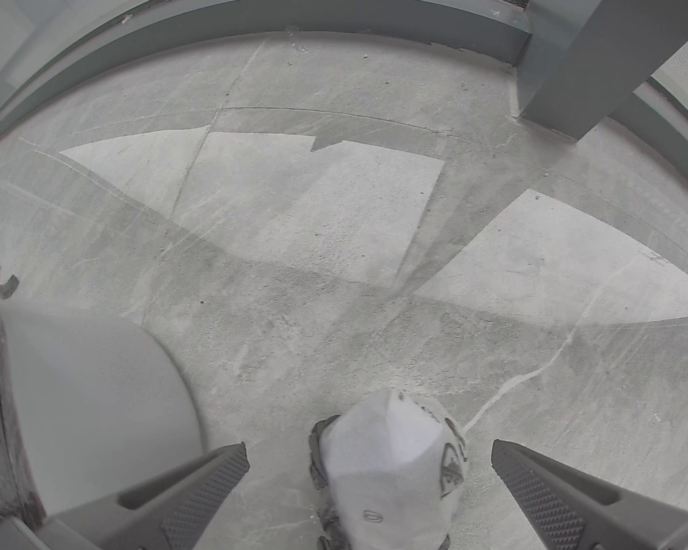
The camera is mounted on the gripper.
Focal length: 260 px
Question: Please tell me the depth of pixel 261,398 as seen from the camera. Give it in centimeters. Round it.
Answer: Around 16 cm.

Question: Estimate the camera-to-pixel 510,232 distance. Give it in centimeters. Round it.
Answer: Around 16 cm.

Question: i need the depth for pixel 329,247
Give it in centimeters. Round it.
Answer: Around 17 cm.

